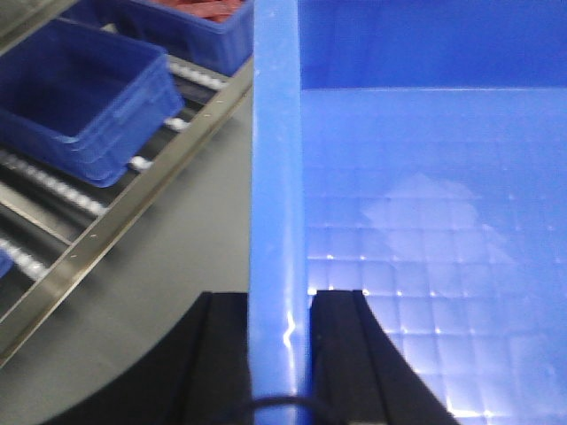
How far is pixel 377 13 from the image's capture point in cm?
30.4

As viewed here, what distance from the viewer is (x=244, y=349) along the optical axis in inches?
3.62

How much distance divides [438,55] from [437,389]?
0.800ft

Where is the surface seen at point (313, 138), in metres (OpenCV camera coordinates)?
(0.030, -0.042, 0.324)

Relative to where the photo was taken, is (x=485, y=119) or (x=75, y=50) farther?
(x=75, y=50)

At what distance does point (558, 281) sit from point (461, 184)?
0.086 meters

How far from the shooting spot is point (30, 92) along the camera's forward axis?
1.207 metres

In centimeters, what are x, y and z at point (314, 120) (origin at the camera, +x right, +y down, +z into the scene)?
(3.2, -5.6, 32.7)

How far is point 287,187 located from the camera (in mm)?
106

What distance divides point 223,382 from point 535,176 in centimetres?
31.1

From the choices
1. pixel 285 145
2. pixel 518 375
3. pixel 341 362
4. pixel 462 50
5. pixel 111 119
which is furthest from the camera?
pixel 111 119

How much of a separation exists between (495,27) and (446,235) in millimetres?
155

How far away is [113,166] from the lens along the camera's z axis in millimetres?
1015

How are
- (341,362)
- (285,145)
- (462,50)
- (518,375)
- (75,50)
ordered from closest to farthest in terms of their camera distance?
(341,362) → (285,145) → (518,375) → (462,50) → (75,50)

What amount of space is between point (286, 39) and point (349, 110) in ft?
0.617

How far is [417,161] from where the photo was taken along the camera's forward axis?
0.305 metres

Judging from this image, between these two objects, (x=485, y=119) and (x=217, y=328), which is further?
(x=485, y=119)

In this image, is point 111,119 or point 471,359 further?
point 111,119

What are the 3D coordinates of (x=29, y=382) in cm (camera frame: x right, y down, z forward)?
(-53.4, 41.4, 97.0)

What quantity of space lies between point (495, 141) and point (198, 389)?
0.304 meters

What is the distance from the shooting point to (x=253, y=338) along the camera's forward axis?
94 mm

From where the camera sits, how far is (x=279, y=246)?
100 millimetres

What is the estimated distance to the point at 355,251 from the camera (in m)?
0.283
